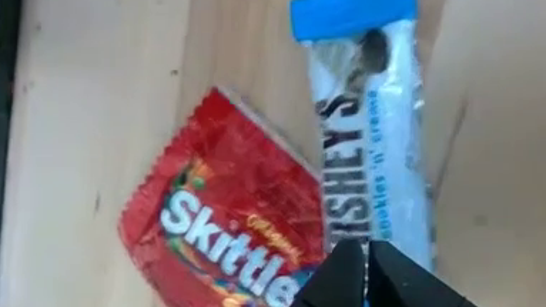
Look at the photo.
**Question:** sideways offset the red candy pack near x=223, y=216 vs gripper
A rough figure will do.
**Answer:** 43mm to the left

**Question:** By how much should the gripper move forward to bring its tips level with the red candy pack near x=223, y=216? A rough figure will do.
**Answer:** Approximately 32mm

